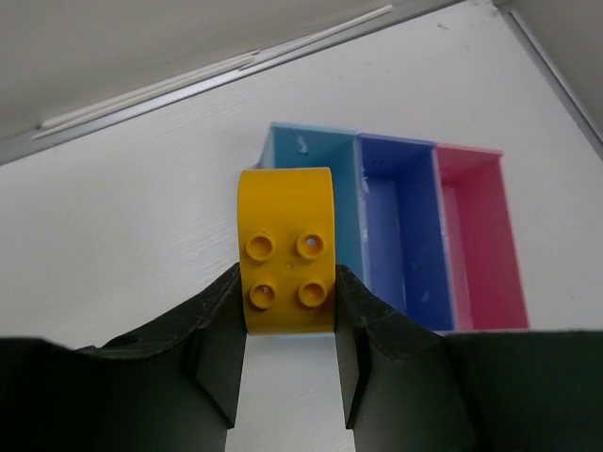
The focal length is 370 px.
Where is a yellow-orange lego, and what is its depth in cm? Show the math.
Location: (285, 204)
Edges: (284, 169), (289, 332)
Apparent span = √((289 − 284)² + (332 − 169)²) = 163 px
Actual span ≈ 5.7 cm
Depth = focal length × actual span ÷ apparent span = 370 × 5.7 ÷ 163 = 12.9 cm
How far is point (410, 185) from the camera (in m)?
0.362
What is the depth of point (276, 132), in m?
0.299
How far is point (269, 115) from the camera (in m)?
0.378
